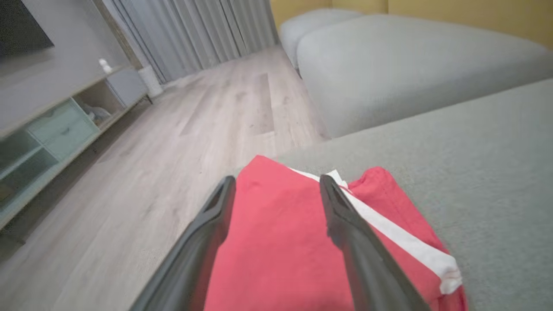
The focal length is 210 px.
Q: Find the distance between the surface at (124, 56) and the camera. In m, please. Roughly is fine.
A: 2.6 m
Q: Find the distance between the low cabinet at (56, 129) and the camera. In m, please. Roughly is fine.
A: 1.4 m
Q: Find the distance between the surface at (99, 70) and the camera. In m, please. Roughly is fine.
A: 2.3 m
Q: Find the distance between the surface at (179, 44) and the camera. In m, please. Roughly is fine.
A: 3.1 m
